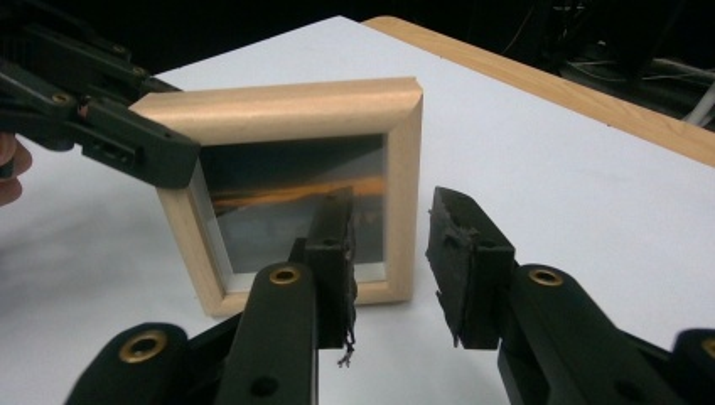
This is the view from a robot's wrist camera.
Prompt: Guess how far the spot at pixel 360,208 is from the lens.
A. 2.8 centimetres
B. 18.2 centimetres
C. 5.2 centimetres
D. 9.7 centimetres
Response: B

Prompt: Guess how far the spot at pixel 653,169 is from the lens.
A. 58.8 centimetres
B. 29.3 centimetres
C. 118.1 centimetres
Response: B

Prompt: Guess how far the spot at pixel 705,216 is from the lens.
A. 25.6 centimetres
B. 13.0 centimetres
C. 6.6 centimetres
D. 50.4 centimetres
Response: A

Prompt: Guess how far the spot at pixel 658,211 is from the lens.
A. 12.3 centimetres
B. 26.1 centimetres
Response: B

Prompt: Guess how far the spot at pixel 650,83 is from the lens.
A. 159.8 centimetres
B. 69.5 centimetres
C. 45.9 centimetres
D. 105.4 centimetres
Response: A

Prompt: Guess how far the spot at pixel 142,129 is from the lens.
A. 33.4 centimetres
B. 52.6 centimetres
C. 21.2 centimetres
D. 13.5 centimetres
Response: D

